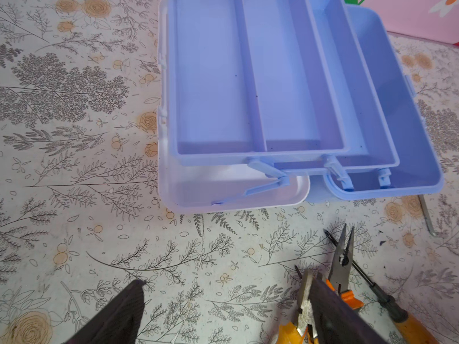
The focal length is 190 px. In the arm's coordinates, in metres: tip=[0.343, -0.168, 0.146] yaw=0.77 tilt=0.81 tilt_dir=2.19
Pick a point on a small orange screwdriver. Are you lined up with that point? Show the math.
Small orange screwdriver: at (415, 331)
Spot straight below the gripper: (207, 268)
Error right in the image ≈ 0.241 m
Error up in the image ≈ -0.066 m
Image right, in the arm's axes = (cos(yaw), sin(yaw)) = (cos(0.77), sin(0.77)) = (0.718, 0.696)
Image up, in the arm's axes = (-sin(yaw), cos(yaw)) = (-0.696, 0.718)
Move = error right × image right + error up × image up = 0.241 × (0.718, 0.696) + (-0.066) × (-0.696, 0.718) = (0.219, 0.120) m
Goal = tip + move = (0.343, -0.168) + (0.219, 0.120) = (0.562, -0.048) m
Length of the move = √(0.219² + 0.120²) = 0.250 m
Lined up (within 0.02 m)? 0.250 ≥ 0.02, so no
